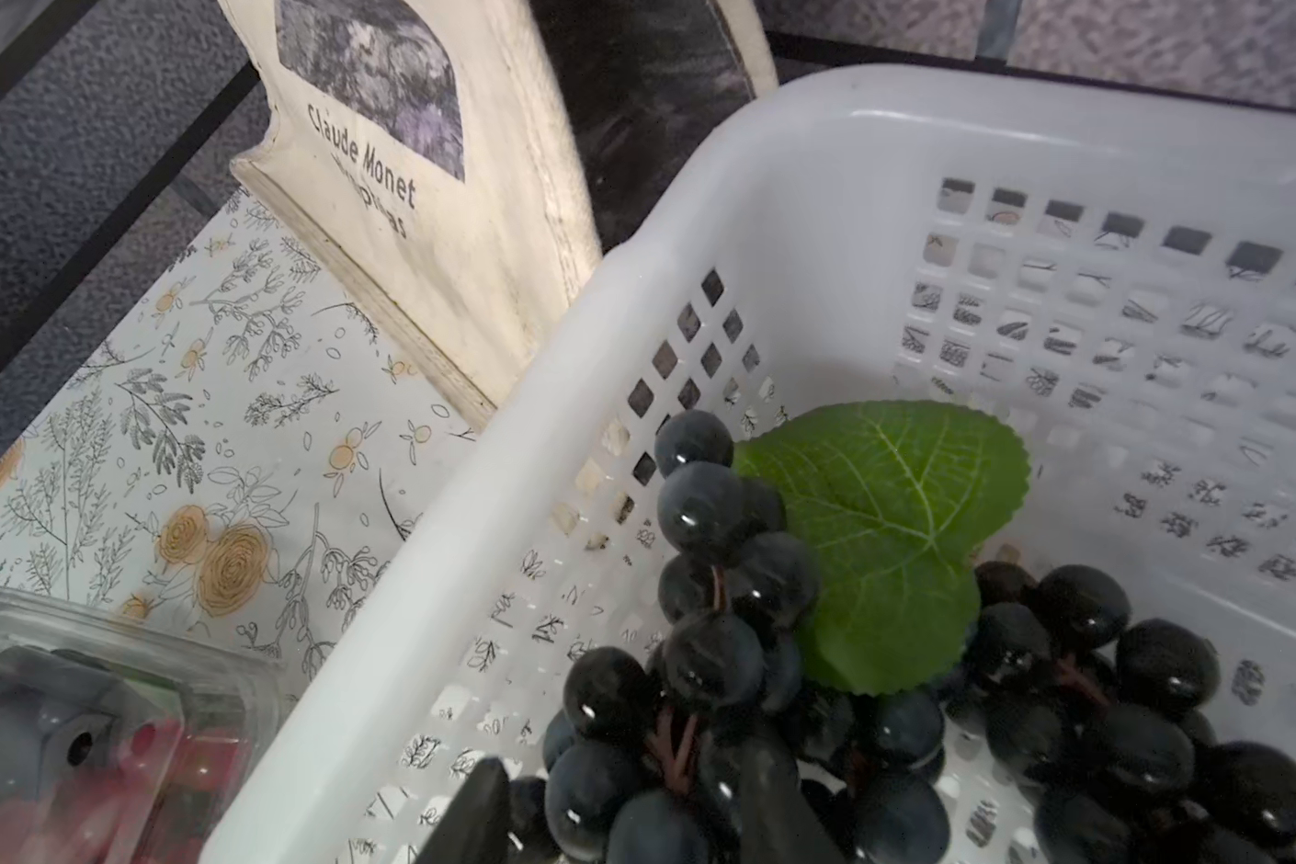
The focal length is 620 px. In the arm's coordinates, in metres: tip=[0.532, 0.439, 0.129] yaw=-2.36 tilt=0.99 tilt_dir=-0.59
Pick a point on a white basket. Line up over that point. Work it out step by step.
White basket: pixel (824, 131)
Where the gripper would land: (635, 791)
Gap right in the picture ≈ 0.049 m
Gap up in the picture ≈ 0.122 m
Picture right, in the arm's axes = (cos(yaw), sin(yaw)) = (cos(-2.36), sin(-2.36)) = (-0.710, -0.704)
Picture up, in the arm's axes = (-sin(yaw), cos(yaw)) = (0.704, -0.710)
Move = gap right * picture right + gap up * picture up = 0.049 * (-0.710, -0.704) + 0.122 * (0.704, -0.710) = (0.051, -0.121) m
New position = tip + move = (0.532, 0.439) + (0.051, -0.121) = (0.583, 0.318) m
Distance to move = sqrt(0.051^2 + (-0.121)^2) = 0.131 m
Lined up to begin with (within 0.02 m)? 0.131 >= 0.02, so no
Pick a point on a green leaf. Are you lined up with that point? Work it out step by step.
Green leaf: pixel (892, 514)
Where the gripper would land: (635, 791)
Gap right in the picture ≈ 0.052 m
Gap up in the picture ≈ 0.051 m
Picture right, in the arm's axes = (cos(yaw), sin(yaw)) = (cos(-2.36), sin(-2.36)) = (-0.710, -0.704)
Picture up, in the arm's axes = (-sin(yaw), cos(yaw)) = (0.704, -0.710)
Move = gap right * picture right + gap up * picture up = 0.052 * (-0.710, -0.704) + 0.051 * (0.704, -0.710) = (-0.001, -0.073) m
New position = tip + move = (0.532, 0.439) + (-0.001, -0.073) = (0.531, 0.366) m
Distance to move = sqrt((-0.001)^2 + (-0.073)^2) = 0.073 m
Lined up (within 0.02 m)? 0.073 >= 0.02, so no
